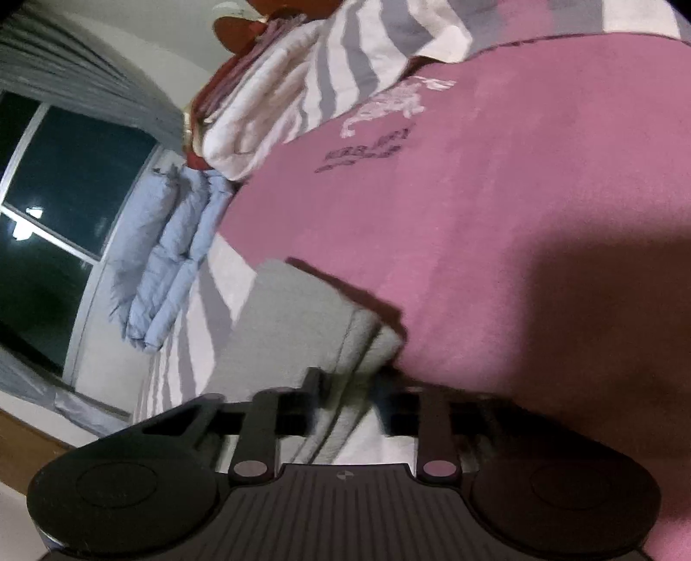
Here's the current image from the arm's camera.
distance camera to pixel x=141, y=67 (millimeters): 1169
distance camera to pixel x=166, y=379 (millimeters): 597
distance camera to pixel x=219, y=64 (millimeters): 1240
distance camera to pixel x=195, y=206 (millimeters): 772
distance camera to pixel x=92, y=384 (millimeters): 1443
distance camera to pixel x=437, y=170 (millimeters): 189
